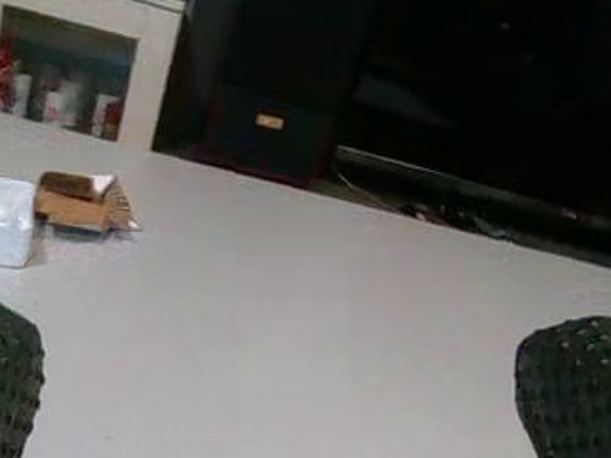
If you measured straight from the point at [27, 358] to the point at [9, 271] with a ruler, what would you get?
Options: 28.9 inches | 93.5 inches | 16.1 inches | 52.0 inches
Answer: 16.1 inches
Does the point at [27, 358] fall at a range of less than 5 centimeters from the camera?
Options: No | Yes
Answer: No
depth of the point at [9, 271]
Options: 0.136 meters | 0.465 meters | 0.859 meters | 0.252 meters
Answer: 0.465 meters
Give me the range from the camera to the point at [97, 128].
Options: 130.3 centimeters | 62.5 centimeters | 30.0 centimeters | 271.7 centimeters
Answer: 130.3 centimeters
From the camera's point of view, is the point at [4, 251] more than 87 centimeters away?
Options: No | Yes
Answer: No
